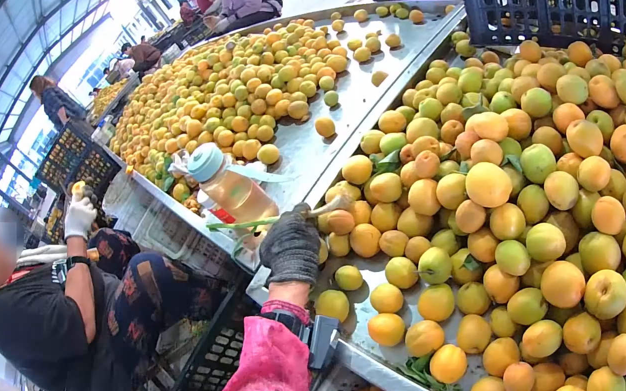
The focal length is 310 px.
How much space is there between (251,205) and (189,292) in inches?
13.18

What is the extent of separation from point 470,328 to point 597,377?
171 millimetres

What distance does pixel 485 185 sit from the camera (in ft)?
0.999

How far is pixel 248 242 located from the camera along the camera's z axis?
59.9cm

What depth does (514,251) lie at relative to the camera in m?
0.281

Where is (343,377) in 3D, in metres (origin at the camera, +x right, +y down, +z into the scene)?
(0.048, 0.354, 0.525)

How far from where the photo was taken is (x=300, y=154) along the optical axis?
0.710 meters

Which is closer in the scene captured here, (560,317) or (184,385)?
(560,317)

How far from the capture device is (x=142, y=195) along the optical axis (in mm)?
1518

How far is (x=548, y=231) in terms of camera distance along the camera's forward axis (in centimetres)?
25.8

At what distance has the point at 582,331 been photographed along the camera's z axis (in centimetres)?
19.5

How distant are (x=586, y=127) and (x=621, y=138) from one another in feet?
0.171

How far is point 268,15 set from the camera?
1.970 meters

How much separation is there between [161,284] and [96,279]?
26.5 cm

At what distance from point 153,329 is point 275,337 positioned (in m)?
0.606

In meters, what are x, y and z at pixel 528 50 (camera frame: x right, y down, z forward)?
(0.386, -0.303, 0.438)

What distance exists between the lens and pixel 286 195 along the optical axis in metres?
0.638

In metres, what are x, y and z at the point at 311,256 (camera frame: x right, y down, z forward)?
(-0.003, 0.080, 0.406)

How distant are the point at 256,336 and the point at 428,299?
0.706 ft
